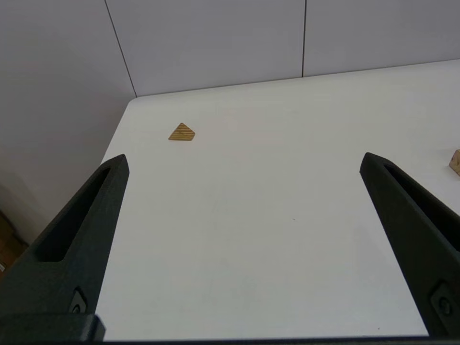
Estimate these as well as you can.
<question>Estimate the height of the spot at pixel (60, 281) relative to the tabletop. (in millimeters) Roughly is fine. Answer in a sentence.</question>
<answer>The spot at pixel (60, 281) is 261 mm above the tabletop.</answer>
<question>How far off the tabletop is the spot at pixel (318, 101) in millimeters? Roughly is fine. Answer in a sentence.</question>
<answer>Measured up from the tabletop, the spot at pixel (318, 101) is at 0 mm.</answer>
